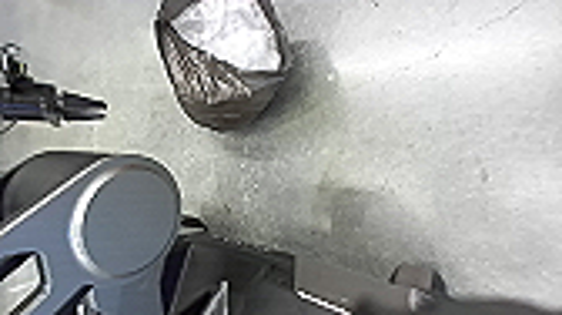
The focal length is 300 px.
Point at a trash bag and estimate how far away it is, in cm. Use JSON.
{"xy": [222, 45], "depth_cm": 63.6}
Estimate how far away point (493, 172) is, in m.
0.518
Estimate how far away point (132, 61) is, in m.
1.160
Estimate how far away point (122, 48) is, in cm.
121.0
